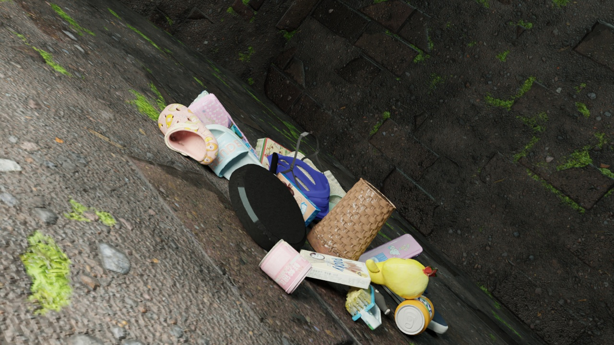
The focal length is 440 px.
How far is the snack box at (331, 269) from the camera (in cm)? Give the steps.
Opposite edges: (301, 255), (368, 270)
Real size parallel to the image plane ≈ 14.4 cm
Size in pixels = √((368 − 301)² + (270 − 255)²) = 69 px
Depth = focal length × real size / size in pixels = 440 × 14.4 / 69 = 91.8 cm
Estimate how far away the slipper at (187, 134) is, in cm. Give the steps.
Opposite edges: (161, 111), (212, 162)
Real size parallel to the image plane ≈ 16.5 cm
Size in pixels = √((212 − 161)² + (162 − 111)²) = 72 px
Depth = focal length × real size / size in pixels = 440 × 16.5 / 72 = 100.8 cm
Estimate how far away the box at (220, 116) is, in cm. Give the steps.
Opposite edges: (197, 96), (257, 159)
Real size parallel to the image plane ≈ 22.6 cm
Size in pixels = √((257 − 197)² + (159 − 96)²) = 87 px
Depth = focal length × real size / size in pixels = 440 × 22.6 / 87 = 114.3 cm
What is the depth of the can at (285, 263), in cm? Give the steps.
Opposite edges: (269, 251), (302, 281)
Real size parallel to the image plane ≈ 8.1 cm
Size in pixels = √((302 − 269)² + (281 − 251)²) = 45 px
Depth = focal length × real size / size in pixels = 440 × 8.1 / 45 = 79.2 cm
